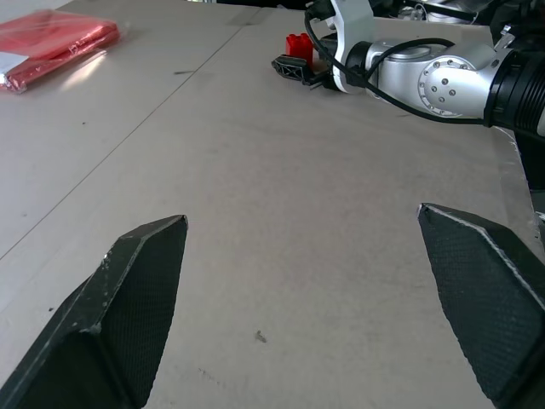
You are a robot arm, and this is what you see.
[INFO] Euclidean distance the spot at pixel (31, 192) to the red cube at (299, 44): 0.335 metres.
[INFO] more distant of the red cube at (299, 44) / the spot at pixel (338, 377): The red cube at (299, 44).
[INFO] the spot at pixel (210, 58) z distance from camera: 0.504 metres.
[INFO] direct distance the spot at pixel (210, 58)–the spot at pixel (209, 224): 0.332 metres.
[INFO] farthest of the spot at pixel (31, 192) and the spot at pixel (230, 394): The spot at pixel (31, 192).
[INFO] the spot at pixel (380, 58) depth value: 0.326 metres.
